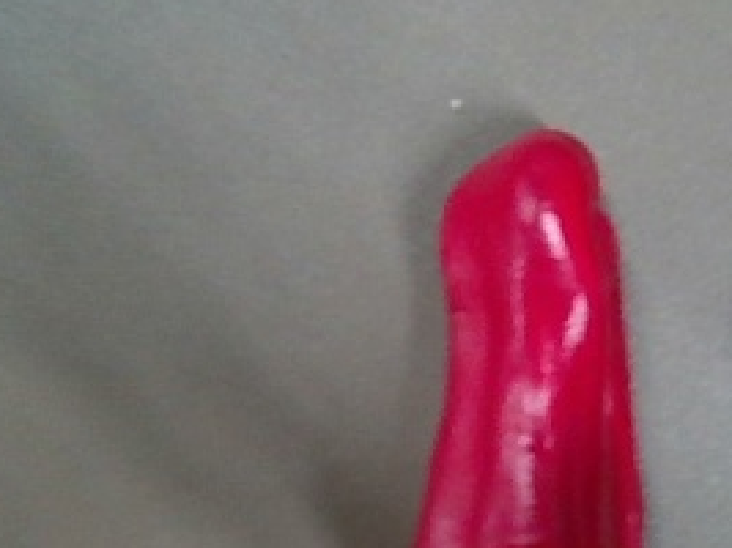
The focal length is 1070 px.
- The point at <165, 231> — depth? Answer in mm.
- About 189 millimetres.
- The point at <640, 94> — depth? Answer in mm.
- About 180 millimetres.
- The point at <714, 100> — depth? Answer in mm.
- About 178 millimetres.
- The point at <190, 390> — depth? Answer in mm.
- About 191 millimetres.
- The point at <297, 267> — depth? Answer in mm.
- About 188 millimetres.
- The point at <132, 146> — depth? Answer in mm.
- About 189 millimetres.
